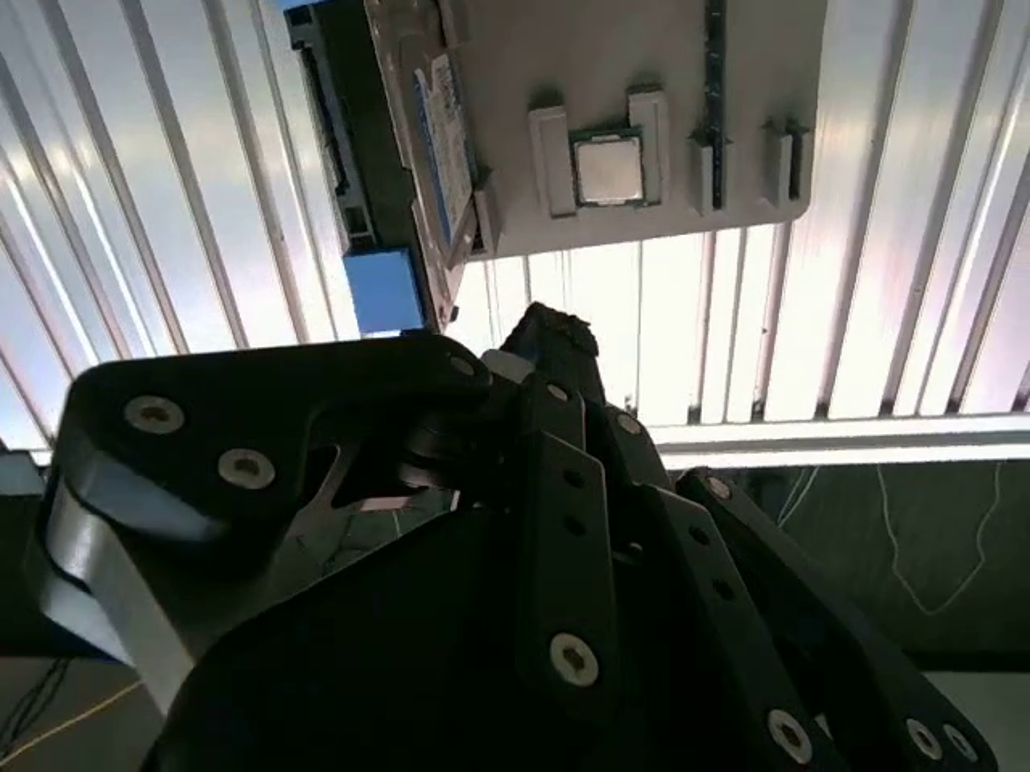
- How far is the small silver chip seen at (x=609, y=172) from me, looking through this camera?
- 31.5 cm.
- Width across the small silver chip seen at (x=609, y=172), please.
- 3.1 cm.
